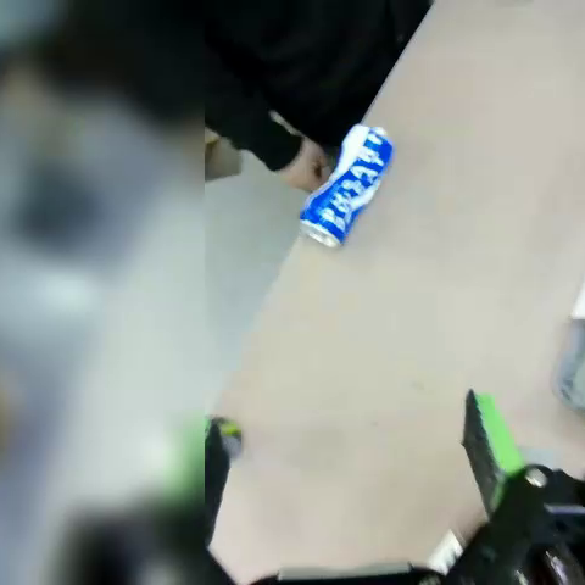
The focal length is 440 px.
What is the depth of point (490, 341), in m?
0.416
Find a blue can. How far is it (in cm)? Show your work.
Location: (346, 187)
Edge pixels: (332, 174), (372, 198)
Apparent size = √((372 - 332)² + (198 - 174)²) = 47 px
Physical size ≈ 5.0 cm
Distance = focal length × physical size / apparent size = 440 × 5.0 / 47 = 46.8 cm
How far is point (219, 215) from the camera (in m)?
1.600
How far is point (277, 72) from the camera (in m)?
0.517
